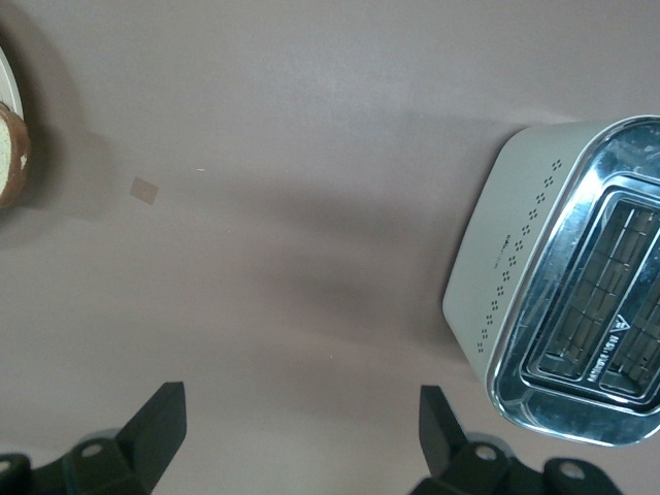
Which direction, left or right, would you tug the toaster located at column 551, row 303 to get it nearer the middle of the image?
Left.
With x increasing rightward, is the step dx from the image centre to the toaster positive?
Yes.
